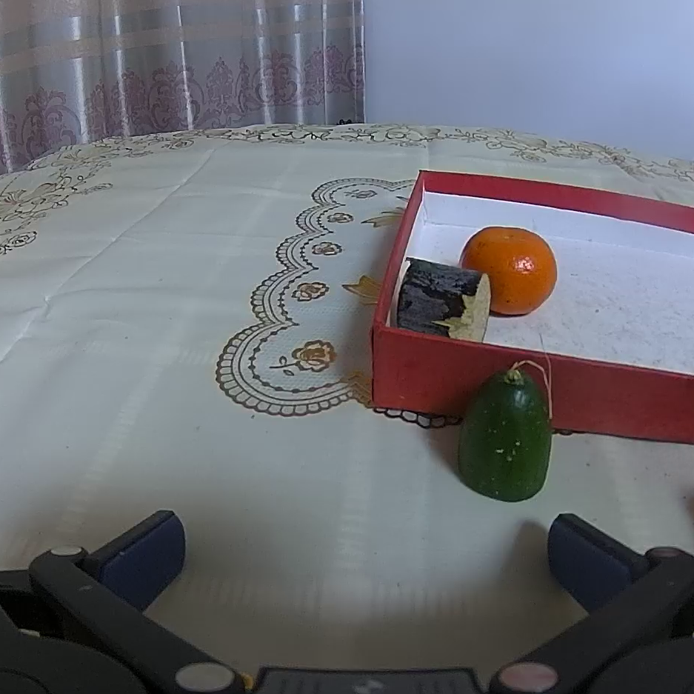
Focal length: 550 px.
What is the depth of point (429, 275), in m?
0.205
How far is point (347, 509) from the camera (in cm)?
16.3
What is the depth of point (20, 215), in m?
0.386
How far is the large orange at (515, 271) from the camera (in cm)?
24.3
